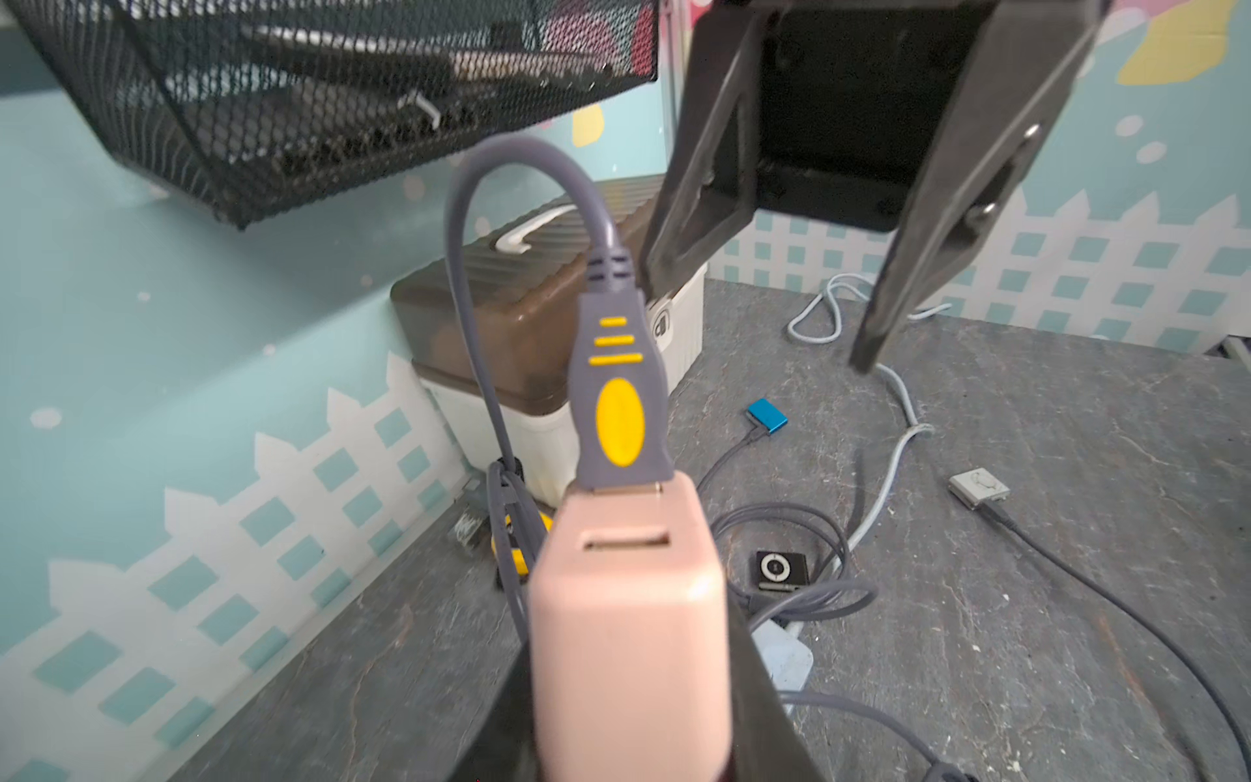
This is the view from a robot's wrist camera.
Q1. I'm curious how wide the grey-and-yellow USB plug at (x=617, y=399) is. In metres, please. Use a full sentence.
A1. Width-wise, the grey-and-yellow USB plug at (x=617, y=399) comes in at 0.017m.

Q2. Between the pink charger block at (x=630, y=643) and the grey-and-yellow USB plug at (x=617, y=399), which is at greater depth? Use a full sentence.
A2. Looking at the pink charger block at (x=630, y=643) and the grey-and-yellow USB plug at (x=617, y=399), the one further back is the grey-and-yellow USB plug.

